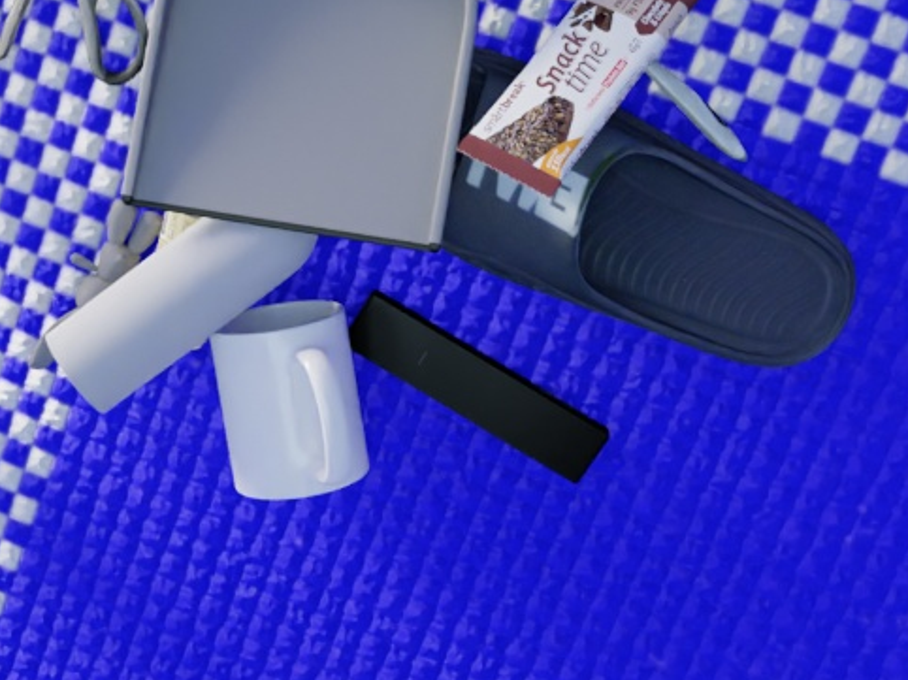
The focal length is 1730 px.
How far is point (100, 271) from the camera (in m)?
0.951
